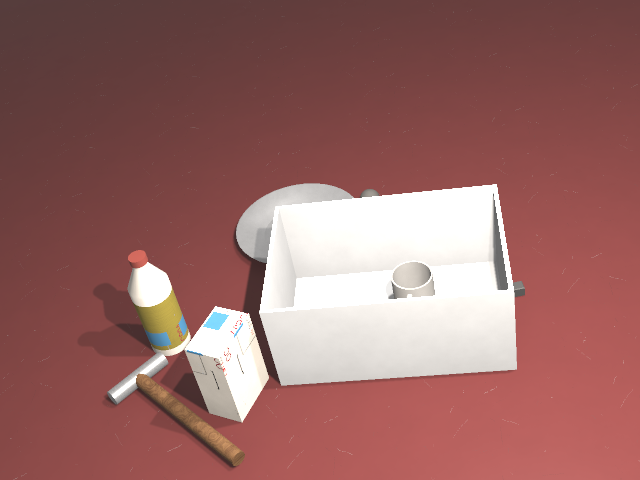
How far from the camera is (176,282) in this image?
1.673 meters

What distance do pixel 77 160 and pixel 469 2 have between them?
3.642 ft

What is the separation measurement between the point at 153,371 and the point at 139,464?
17.7 cm

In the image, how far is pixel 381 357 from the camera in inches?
54.07

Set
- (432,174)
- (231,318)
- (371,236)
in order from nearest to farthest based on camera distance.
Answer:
(231,318) → (371,236) → (432,174)

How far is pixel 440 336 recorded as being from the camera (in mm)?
1335

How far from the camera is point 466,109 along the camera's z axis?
76.99 inches

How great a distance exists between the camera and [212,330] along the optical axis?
1334 mm

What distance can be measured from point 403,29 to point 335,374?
1189 millimetres

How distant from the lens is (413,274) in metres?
1.501

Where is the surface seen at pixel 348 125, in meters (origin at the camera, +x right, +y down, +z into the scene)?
(0.065, -0.261, 1.987)

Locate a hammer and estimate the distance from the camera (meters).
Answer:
(174, 407), 1.402 meters

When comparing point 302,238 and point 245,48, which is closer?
point 302,238

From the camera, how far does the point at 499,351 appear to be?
134.9 cm

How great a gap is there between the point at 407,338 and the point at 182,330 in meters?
0.412

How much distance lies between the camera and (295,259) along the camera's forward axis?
158.9 centimetres

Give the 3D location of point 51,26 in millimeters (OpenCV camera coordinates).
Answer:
(-828, -659, 2691)

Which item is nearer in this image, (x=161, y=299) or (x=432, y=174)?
(x=161, y=299)
